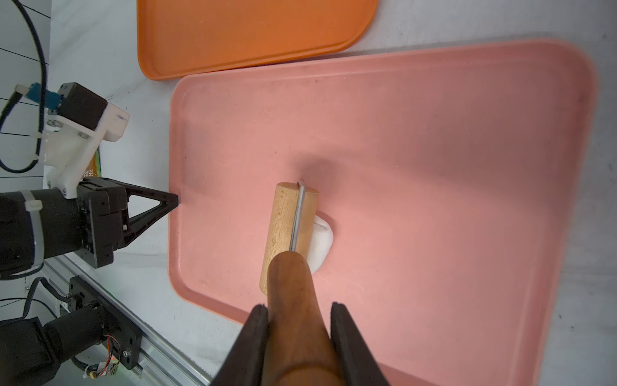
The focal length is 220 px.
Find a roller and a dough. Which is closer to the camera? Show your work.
Roller: pixel (287, 233), depth ≈ 17.6 cm
Dough: pixel (322, 242), depth ≈ 20.6 cm
Compare the depths: 17.6 < 20.6
Closer to the camera: roller
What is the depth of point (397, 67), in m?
0.186
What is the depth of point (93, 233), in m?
0.192
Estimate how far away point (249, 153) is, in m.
0.245
